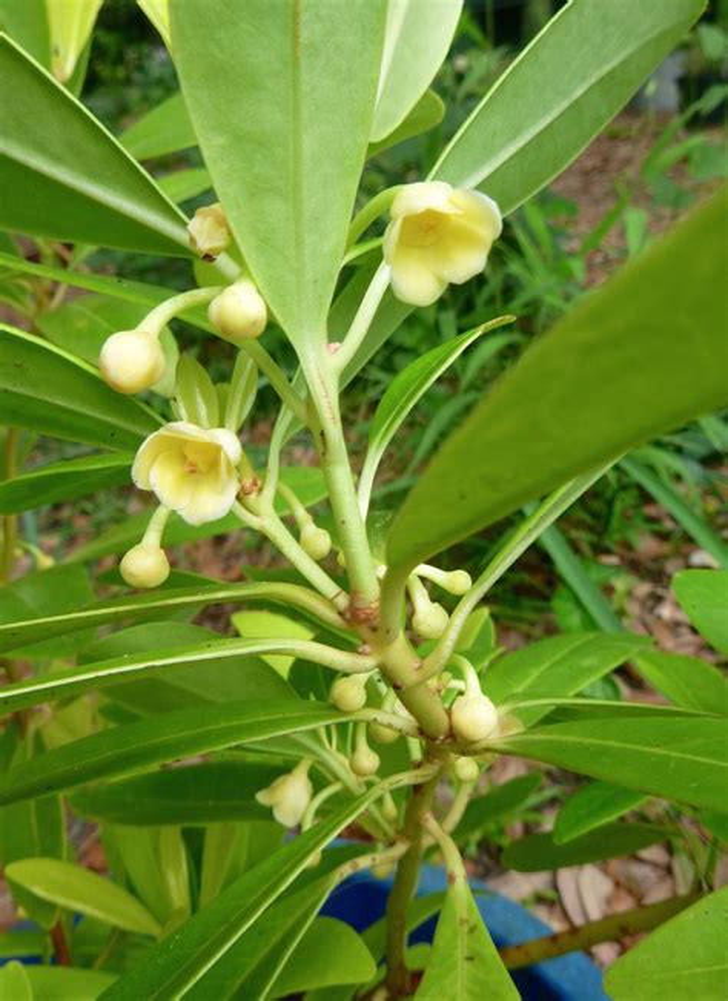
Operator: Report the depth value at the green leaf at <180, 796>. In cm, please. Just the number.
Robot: 63.0
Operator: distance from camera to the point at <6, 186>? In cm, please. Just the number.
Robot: 45.7
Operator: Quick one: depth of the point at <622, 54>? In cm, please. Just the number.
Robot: 49.5
